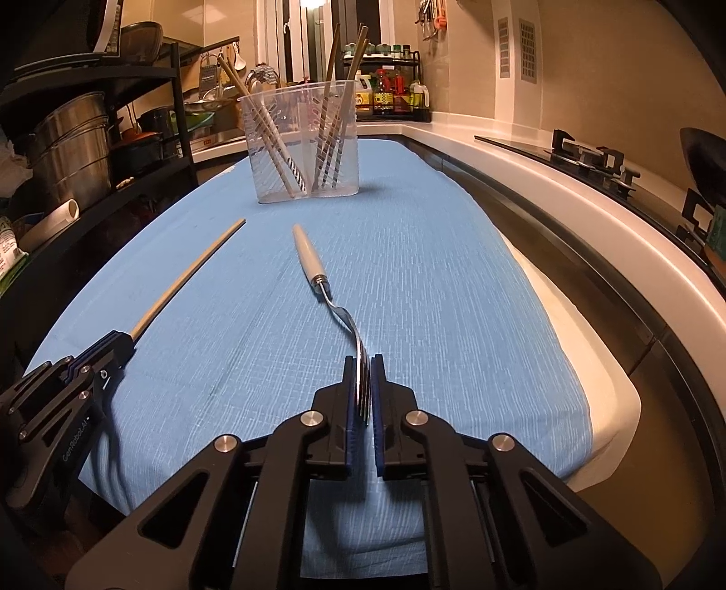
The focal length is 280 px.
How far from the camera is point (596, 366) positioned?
0.388ft

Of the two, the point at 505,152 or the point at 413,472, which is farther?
the point at 505,152

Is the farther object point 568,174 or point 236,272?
point 568,174

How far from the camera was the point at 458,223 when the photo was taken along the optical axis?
268 millimetres

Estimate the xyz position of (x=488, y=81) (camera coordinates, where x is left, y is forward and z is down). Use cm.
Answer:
(-52.4, 81.9, -90.5)

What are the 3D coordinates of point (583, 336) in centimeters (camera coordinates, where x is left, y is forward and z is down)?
(-14.3, 13.8, 2.6)

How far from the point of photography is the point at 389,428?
7.8 cm

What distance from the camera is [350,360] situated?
4.66 inches

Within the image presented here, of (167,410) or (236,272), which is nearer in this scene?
(167,410)

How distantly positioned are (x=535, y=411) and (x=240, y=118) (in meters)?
1.673

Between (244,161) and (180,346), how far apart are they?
28.67 inches

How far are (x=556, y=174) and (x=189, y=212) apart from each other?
539mm

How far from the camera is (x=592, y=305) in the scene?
18.8 cm

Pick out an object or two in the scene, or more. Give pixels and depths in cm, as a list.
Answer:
- chopstick (187, 274): 21.3 cm
- fork (313, 258): 20.5 cm
- holder (303, 149): 31.5 cm

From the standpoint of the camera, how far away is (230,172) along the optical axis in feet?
1.926

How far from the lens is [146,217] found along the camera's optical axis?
677mm

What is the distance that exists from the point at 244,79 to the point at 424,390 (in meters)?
1.689

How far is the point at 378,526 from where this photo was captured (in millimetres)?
77
